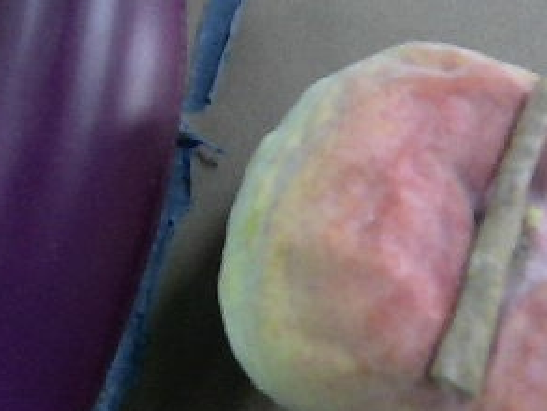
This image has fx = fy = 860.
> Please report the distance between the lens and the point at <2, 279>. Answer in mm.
155
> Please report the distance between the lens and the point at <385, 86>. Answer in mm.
135
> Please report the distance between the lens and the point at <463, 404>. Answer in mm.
126
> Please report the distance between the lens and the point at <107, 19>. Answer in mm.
162
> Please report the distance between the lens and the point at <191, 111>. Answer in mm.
196
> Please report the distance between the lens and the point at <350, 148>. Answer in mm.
131
